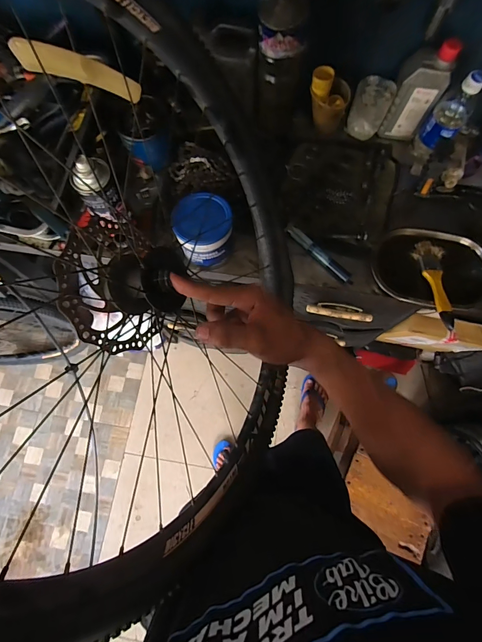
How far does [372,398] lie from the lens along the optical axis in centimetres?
35.1

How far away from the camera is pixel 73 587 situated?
265mm

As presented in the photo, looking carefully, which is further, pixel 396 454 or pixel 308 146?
pixel 308 146

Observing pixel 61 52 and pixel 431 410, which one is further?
pixel 431 410

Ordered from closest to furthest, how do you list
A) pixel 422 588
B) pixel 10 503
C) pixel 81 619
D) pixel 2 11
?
pixel 422 588, pixel 81 619, pixel 2 11, pixel 10 503

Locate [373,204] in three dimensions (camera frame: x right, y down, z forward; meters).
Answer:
(0.265, -0.233, 0.667)

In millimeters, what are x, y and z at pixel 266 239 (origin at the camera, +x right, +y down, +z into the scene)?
(44, -140, 571)

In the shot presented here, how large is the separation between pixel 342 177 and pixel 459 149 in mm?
230

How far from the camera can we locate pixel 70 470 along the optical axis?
1364 mm

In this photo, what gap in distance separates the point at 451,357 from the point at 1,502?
5.941ft

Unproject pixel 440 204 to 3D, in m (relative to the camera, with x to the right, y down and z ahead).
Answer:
(0.396, -0.231, 0.664)

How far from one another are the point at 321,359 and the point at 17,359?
150.4cm

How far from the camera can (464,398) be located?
4.215 feet

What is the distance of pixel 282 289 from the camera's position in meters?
0.590

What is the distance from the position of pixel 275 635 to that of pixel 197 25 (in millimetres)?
791

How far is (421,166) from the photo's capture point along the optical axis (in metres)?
0.684

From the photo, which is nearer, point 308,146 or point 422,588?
point 422,588

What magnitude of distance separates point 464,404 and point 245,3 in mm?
1418

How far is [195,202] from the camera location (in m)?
0.572

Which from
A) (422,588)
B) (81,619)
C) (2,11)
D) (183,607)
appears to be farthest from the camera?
(2,11)

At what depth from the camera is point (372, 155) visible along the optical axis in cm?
69.1

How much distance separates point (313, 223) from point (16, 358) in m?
1.383

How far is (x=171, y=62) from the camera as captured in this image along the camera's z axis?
15.79 inches
